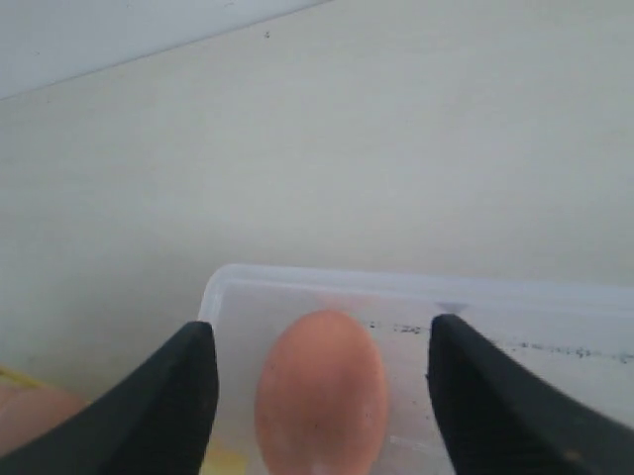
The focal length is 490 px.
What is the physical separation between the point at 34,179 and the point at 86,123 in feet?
0.226

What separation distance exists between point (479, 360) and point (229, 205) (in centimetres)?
19.4

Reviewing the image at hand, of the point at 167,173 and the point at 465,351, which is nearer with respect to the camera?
the point at 465,351

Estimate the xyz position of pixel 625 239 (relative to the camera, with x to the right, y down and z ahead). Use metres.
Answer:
(0.099, 0.007, 0.158)

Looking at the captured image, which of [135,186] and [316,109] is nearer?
[316,109]

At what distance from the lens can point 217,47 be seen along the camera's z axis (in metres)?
0.324

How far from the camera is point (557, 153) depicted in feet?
0.588

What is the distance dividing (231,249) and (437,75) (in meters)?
0.132

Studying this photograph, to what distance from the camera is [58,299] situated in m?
0.326

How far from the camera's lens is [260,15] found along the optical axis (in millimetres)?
299

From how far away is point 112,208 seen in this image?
1.080 ft

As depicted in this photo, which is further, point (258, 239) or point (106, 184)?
point (106, 184)

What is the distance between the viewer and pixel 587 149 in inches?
6.84

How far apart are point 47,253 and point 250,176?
7.39 inches

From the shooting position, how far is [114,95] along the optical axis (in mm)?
379

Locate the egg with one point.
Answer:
[319,396]

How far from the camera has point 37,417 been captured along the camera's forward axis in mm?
217

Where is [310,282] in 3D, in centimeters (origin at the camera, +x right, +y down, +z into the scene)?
(-0.2, 2.9, 22.0)
